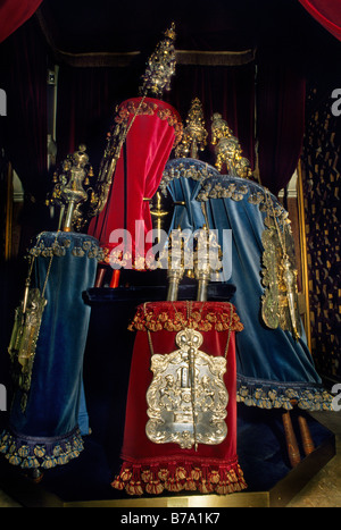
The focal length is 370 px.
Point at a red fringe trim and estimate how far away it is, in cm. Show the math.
Pixel: (180, 478)
Edge pixels: (115, 478), (243, 478)
Span in the image = 243 - 115 = 128 px
True span ~ 35.9 cm
Distance = focal length * true span / span in the image = 370 * 35.9 / 128 = 103.8 cm
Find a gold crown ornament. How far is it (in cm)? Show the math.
Pixel: (159, 66)
Edge pixels: (150, 95), (174, 24)
Span in the image = sqrt((174 - 150)**2 + (95 - 24)**2) = 75 px
True span ~ 34.8 cm
Distance = focal length * true span / span in the image = 370 * 34.8 / 75 = 171.7 cm
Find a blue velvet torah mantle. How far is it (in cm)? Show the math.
Pixel: (257, 343)
Edge pixels: (193, 159), (291, 406)
Span in the image = sqrt((291 - 193)**2 + (406 - 159)**2) = 266 px
True span ~ 101.7 cm
Distance = focal length * true span / span in the image = 370 * 101.7 / 266 = 141.5 cm
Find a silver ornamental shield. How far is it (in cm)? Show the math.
Pixel: (186, 395)
Edge pixels: (185, 447), (189, 329)
Span in the image = sqrt((189 - 185)**2 + (447 - 329)**2) = 118 px
True span ~ 34.6 cm
Distance = focal length * true span / span in the image = 370 * 34.6 / 118 = 108.5 cm
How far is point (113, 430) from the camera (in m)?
1.397
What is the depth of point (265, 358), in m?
1.326
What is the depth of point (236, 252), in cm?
145.0
